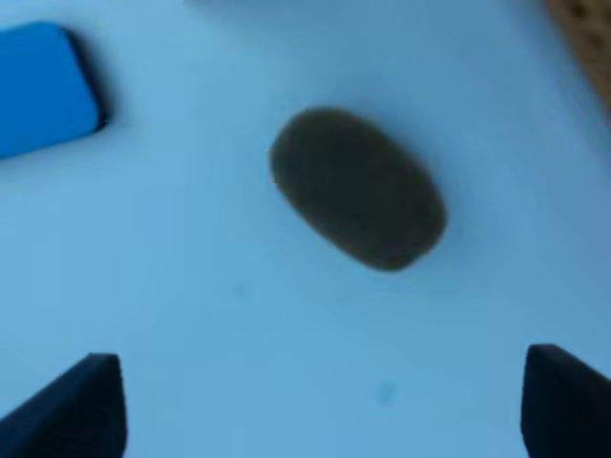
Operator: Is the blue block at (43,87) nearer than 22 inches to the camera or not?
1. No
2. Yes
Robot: 2.
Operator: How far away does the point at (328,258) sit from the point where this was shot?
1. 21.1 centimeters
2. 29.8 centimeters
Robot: 2.
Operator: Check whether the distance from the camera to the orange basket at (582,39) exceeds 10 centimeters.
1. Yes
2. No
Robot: 1.
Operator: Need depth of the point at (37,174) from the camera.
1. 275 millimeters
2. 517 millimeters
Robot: 1.
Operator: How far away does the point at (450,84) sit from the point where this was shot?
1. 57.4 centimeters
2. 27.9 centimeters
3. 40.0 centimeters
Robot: 2.
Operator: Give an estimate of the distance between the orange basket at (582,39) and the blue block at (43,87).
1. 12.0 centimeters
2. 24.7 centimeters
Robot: 2.
